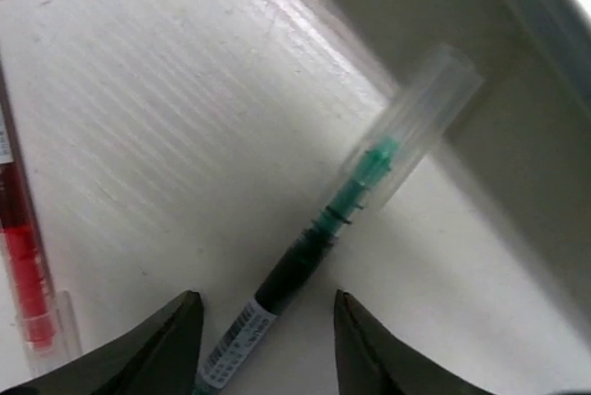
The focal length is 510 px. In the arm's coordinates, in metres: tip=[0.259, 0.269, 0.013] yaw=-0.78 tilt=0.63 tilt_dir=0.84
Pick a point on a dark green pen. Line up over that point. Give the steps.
Dark green pen: at (307, 242)
Where the gripper would land: (266, 305)
Error right in the image ≈ 0.012 m
Error up in the image ≈ 0.020 m
Image right, in the arm's axes = (cos(yaw), sin(yaw)) = (cos(-0.78), sin(-0.78)) = (0.711, -0.703)
Image up, in the arm's axes = (-sin(yaw), cos(yaw)) = (0.703, 0.711)
Move = error right × image right + error up × image up = 0.012 × (0.711, -0.703) + 0.020 × (0.703, 0.711) = (0.023, 0.006) m
Target = tip + move = (0.259, 0.269) + (0.023, 0.006) = (0.282, 0.275) m
Distance to move = √(0.023² + 0.006²) = 0.024 m
Lined up before moving (within 0.02 m)? 0.024 ≥ 0.02, so no
